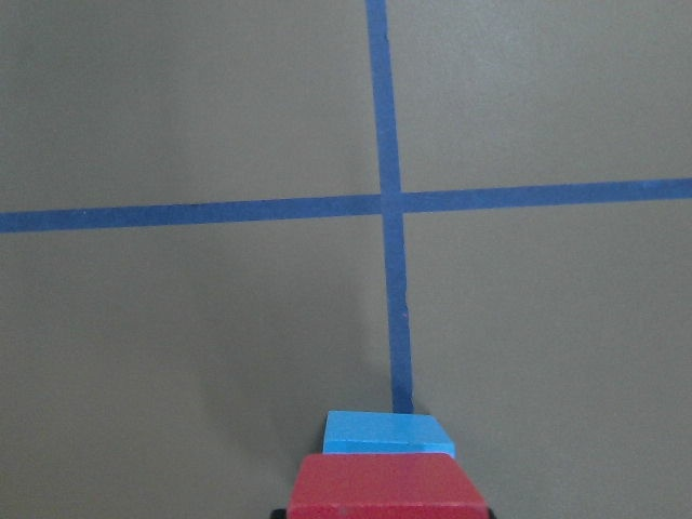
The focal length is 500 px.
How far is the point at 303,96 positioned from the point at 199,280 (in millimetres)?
102

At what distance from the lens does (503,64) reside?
0.247 meters

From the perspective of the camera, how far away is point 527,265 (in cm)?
23.9

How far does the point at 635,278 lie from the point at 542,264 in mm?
45

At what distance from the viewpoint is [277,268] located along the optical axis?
9.38 inches

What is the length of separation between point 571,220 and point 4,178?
0.273 metres

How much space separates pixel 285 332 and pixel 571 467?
0.481 ft

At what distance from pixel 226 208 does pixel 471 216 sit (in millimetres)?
118

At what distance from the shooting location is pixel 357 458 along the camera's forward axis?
6.35 inches

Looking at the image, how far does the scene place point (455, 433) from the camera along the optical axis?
9.17 inches

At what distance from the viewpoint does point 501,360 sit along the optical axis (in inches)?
9.28

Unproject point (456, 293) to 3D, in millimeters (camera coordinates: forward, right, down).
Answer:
(238, 53, 15)

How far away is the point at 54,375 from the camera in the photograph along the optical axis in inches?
9.18

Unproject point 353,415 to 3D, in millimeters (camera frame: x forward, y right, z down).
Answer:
(225, 3, 69)

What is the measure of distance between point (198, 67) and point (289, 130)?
0.055 meters

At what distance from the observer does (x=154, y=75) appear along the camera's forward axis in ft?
0.804

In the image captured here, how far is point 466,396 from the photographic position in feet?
0.769

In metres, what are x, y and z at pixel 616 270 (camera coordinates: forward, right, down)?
(0.240, 0.129, 0.004)
